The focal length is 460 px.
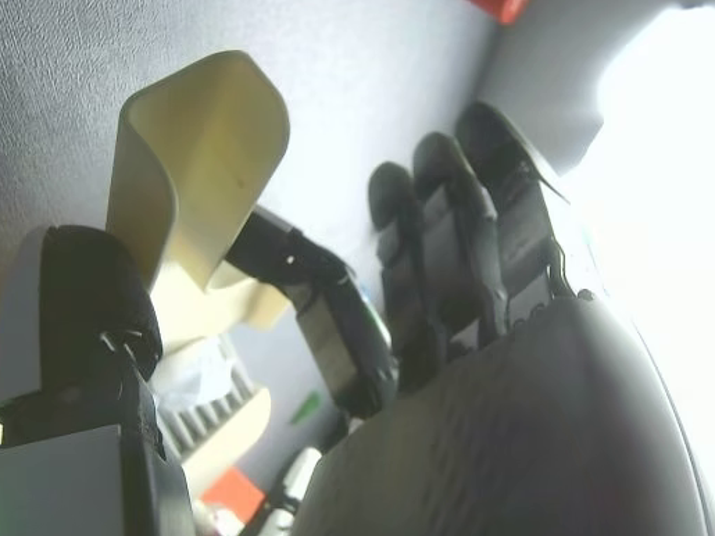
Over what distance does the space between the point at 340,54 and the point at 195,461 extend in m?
0.240

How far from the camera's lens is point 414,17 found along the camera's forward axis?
0.240m

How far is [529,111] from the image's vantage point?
0.346 metres

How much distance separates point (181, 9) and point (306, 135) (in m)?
0.094

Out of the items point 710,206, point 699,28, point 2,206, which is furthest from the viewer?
point 710,206

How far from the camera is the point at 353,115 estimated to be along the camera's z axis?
0.842 feet

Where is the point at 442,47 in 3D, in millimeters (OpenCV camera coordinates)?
(51, -131, 281)

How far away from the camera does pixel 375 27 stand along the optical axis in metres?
0.222

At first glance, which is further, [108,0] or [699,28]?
[699,28]

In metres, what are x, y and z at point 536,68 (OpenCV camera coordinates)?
(0.127, -0.141, 0.324)

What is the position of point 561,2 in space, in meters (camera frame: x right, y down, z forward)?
(0.128, -0.167, 0.288)

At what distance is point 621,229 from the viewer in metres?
0.365

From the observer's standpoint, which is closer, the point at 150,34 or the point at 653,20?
the point at 150,34

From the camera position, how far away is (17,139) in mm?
133

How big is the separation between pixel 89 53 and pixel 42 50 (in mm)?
12

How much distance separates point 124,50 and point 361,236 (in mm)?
249

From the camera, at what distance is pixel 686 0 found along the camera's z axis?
24.3cm

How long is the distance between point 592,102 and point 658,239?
0.130 metres

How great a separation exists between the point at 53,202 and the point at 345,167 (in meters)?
0.165

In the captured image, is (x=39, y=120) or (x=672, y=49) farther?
(x=672, y=49)

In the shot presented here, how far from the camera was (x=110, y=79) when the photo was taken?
14.2 centimetres

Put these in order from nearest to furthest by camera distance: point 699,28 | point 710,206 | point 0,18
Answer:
point 0,18 < point 699,28 < point 710,206

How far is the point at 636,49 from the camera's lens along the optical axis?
0.275 metres
